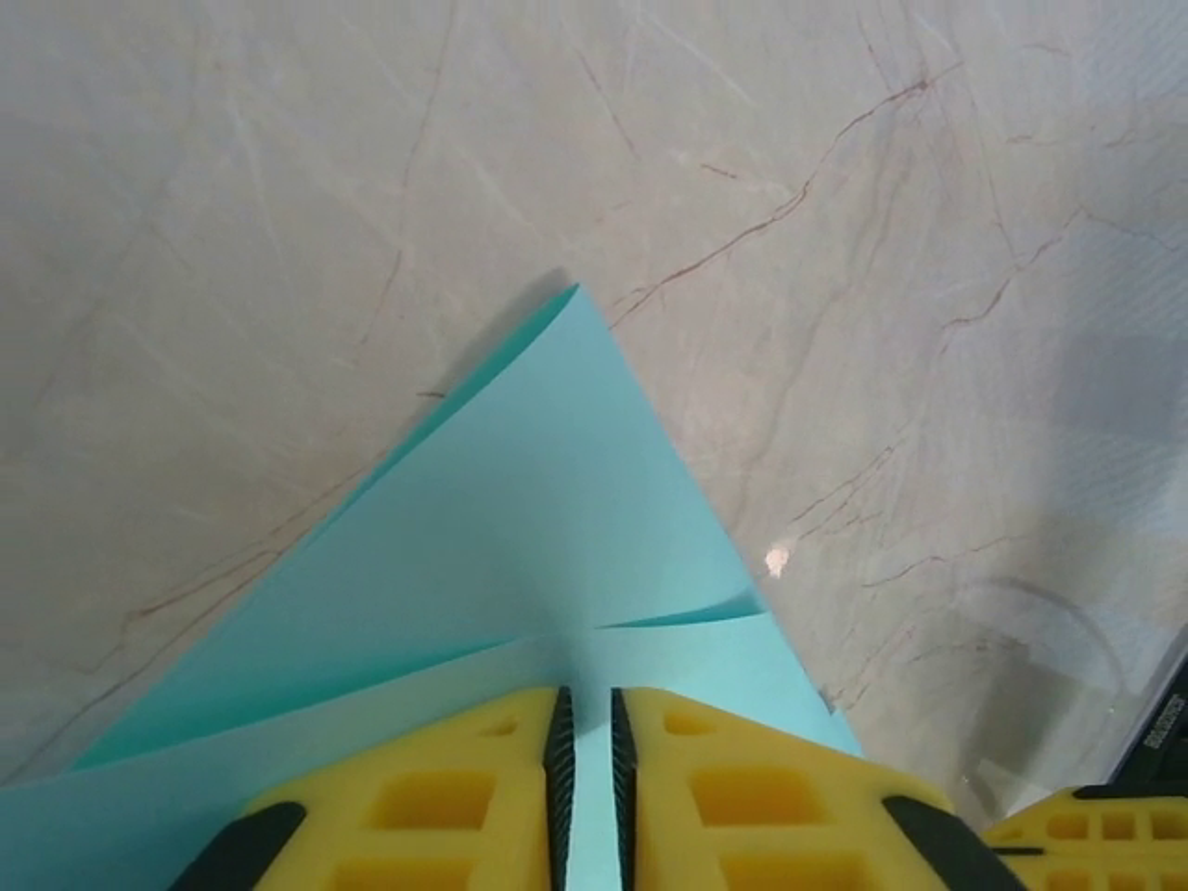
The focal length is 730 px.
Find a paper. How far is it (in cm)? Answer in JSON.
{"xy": [542, 509], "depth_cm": 8.6}
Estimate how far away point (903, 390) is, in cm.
13.5
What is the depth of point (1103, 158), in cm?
17.6
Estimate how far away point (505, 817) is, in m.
0.061
